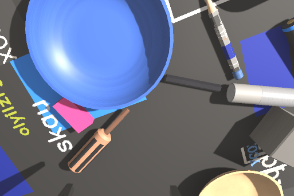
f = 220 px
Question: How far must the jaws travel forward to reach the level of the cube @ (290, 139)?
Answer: 86 millimetres

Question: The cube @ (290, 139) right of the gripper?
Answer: yes

